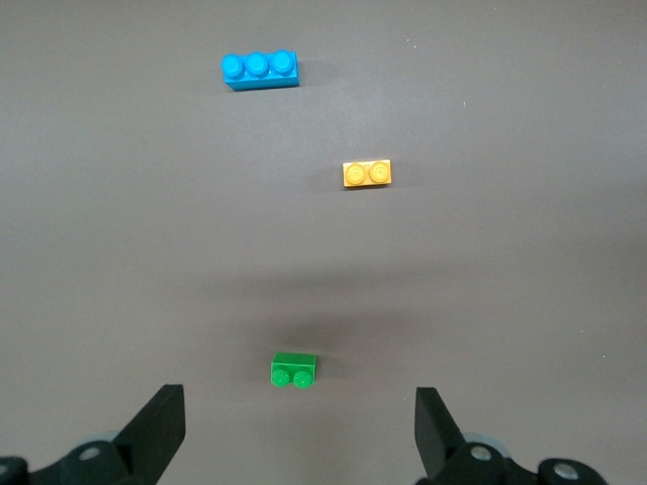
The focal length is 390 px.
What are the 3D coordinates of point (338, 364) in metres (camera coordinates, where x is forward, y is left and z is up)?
(0.602, -0.018, -0.180)

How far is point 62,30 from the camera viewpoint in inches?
20.97

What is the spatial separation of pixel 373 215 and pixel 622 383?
46.3 centimetres

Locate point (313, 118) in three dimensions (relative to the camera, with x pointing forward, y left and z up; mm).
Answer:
(545, 18, 178)

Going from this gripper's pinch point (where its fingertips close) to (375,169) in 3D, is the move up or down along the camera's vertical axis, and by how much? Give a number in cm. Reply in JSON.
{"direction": "up", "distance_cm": 16.4}

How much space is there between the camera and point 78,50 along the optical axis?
0.536 metres

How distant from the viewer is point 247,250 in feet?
1.891

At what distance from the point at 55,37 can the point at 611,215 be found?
81.7cm

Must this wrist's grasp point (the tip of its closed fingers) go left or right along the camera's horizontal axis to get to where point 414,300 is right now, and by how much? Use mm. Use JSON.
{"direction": "right", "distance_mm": 142}

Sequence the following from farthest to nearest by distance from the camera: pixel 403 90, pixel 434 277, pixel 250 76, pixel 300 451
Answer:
pixel 300 451
pixel 434 277
pixel 403 90
pixel 250 76

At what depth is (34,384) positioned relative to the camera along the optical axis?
61.9 cm

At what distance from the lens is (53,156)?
1.839 feet

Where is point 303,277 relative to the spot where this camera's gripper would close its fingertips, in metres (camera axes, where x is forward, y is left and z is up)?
(0.417, 0.023, 0.017)

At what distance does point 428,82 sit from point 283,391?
1.648 feet

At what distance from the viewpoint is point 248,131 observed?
549 millimetres

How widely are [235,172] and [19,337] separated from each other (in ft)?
1.415

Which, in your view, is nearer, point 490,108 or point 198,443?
point 490,108

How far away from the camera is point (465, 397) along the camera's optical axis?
1.987ft

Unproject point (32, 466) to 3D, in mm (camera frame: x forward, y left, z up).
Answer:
(640, 482, -360)

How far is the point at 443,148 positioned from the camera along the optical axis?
547 mm

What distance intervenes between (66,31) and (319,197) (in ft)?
1.360

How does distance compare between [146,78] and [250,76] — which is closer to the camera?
[250,76]

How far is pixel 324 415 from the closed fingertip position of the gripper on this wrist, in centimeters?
49.6

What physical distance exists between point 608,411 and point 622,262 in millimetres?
237

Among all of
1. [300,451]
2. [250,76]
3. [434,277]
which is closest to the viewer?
[250,76]

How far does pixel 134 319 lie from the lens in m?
0.598

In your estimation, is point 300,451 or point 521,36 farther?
point 300,451
